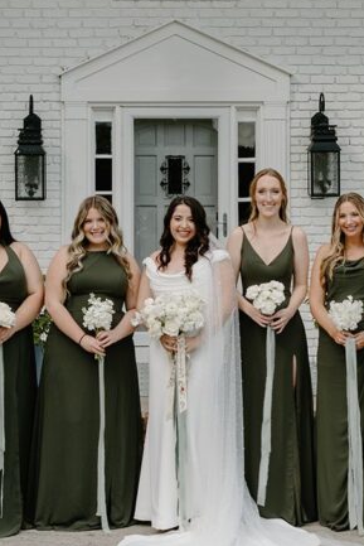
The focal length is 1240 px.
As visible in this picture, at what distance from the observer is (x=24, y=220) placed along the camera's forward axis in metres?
12.0

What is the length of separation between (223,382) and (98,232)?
1066mm

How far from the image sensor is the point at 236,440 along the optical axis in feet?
21.9

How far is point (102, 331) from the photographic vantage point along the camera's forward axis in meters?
6.84

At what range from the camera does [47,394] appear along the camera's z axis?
6.92m

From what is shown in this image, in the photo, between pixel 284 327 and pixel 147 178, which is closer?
pixel 284 327

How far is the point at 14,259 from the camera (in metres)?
6.82

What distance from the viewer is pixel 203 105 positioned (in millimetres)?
12070

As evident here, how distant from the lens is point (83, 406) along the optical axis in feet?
22.6

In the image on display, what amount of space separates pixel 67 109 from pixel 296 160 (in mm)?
2295

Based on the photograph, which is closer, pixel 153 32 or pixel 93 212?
pixel 93 212

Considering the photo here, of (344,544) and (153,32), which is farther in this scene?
(153,32)

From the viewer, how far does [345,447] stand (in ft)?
22.5

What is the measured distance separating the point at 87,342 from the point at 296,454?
1310mm

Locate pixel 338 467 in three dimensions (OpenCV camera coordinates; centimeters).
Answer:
(85, 105, 687)

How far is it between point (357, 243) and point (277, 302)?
581 mm

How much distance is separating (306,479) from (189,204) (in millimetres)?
1665

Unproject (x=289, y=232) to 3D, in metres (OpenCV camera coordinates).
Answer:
(0.60, -0.23, 7.01)

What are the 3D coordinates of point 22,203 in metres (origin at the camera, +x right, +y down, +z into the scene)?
(-1.55, -0.67, 11.97)

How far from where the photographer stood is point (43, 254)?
1206 cm

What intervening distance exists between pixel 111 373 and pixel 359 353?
4.50 ft
